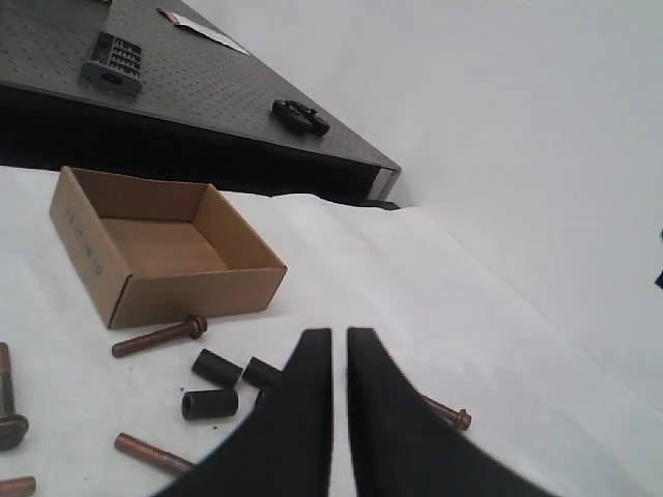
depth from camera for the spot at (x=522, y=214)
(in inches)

33.0 inches

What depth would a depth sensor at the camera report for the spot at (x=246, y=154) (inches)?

29.1 inches

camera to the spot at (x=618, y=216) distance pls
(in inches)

29.1 inches

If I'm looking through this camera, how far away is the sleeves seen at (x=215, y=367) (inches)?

14.4 inches

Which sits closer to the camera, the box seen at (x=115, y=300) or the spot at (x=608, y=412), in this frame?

the box seen at (x=115, y=300)

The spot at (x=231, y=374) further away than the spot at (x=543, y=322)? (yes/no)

no

